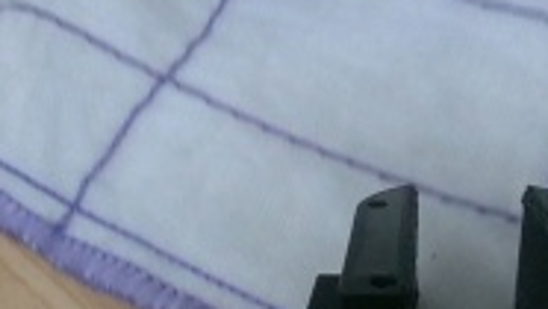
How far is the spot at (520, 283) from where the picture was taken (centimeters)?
8.8

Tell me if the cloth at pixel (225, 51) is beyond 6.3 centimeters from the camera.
Yep

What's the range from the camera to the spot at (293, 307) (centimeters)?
11.2

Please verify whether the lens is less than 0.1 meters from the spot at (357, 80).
Nope

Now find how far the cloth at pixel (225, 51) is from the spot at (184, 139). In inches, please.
1.0

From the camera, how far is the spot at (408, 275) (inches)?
2.9

